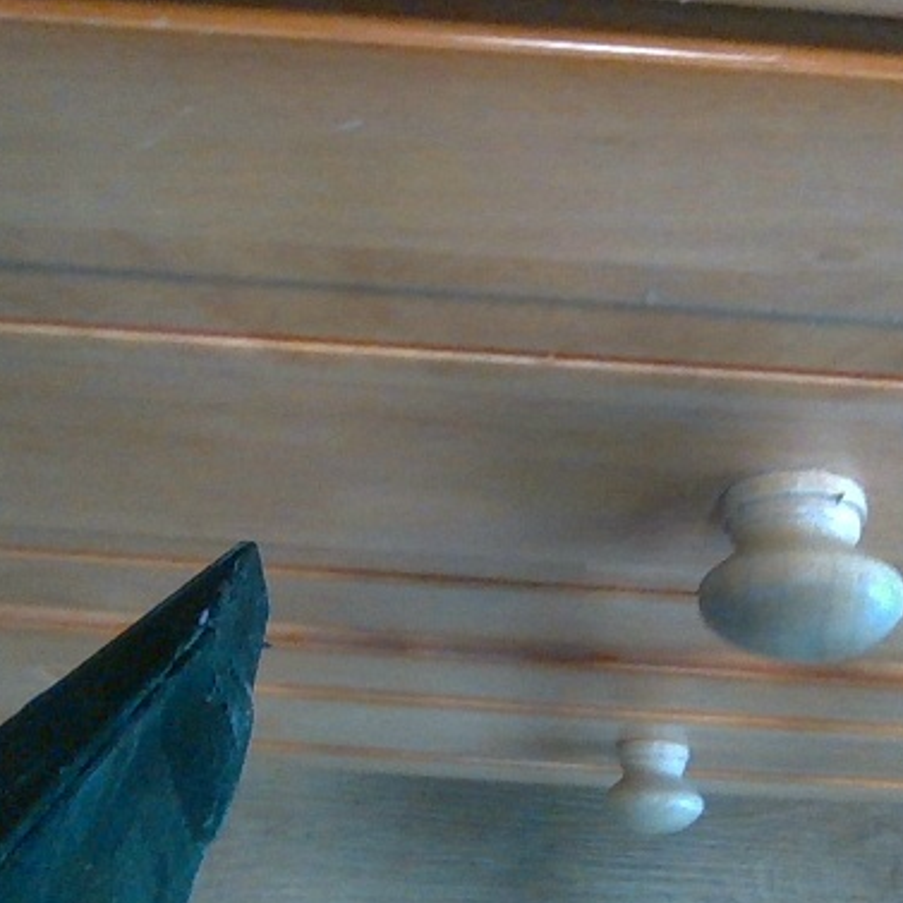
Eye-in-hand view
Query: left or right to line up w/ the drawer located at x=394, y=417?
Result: left
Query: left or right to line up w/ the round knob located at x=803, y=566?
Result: right
